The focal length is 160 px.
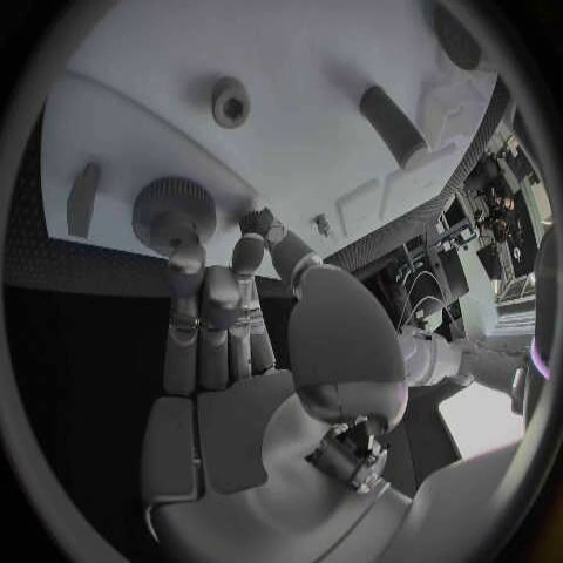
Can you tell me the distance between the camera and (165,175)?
71mm

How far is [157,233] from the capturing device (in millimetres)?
84

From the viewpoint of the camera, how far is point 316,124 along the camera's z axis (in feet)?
0.217

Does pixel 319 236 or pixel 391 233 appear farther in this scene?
pixel 391 233

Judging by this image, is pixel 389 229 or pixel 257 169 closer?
pixel 257 169

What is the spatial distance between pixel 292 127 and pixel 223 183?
0.053 metres

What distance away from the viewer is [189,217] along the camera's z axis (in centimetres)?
8.8

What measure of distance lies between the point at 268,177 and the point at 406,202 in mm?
246

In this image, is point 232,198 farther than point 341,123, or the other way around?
point 232,198

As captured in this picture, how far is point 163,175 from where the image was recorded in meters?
0.070

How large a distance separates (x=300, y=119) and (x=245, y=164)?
35 mm

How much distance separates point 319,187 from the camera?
0.124 m

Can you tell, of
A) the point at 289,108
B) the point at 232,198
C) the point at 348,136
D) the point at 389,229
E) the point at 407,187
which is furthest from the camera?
the point at 389,229

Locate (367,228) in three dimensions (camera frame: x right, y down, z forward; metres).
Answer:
(0.159, -0.075, 0.245)

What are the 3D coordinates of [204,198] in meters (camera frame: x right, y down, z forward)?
(-0.046, -0.043, 0.090)

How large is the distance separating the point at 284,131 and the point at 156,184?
0.076 m

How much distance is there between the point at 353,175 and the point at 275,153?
0.275 ft

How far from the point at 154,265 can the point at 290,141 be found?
0.167 m

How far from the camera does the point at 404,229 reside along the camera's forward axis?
338 mm

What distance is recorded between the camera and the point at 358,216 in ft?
0.616

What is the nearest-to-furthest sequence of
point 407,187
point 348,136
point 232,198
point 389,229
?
point 348,136 → point 232,198 → point 407,187 → point 389,229

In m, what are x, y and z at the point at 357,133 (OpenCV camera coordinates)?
(0.051, -0.075, 0.075)

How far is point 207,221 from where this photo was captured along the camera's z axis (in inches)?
3.90
